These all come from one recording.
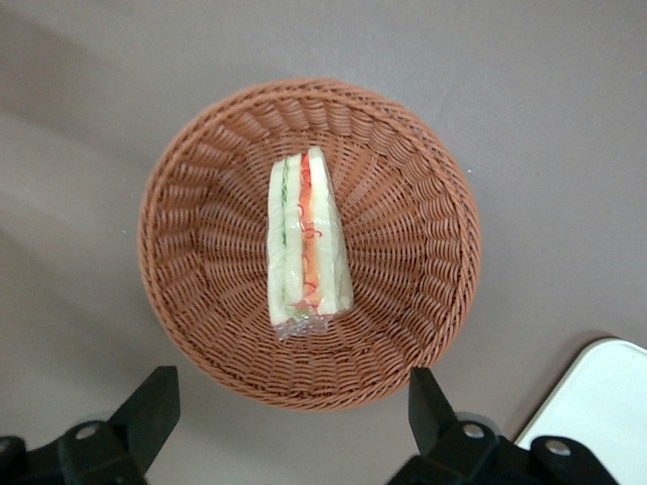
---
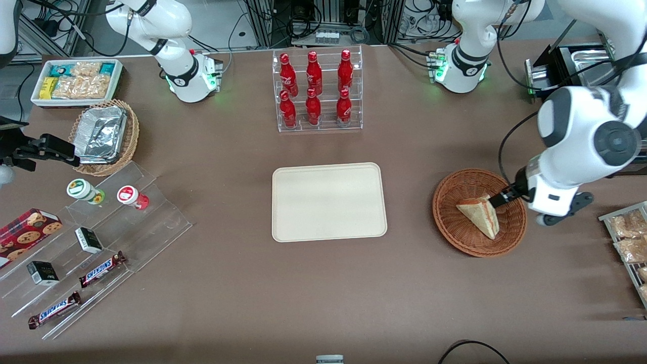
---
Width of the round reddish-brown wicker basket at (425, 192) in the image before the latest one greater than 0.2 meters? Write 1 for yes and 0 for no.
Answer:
1
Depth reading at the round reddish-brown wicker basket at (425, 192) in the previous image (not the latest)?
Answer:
about 0.339 meters
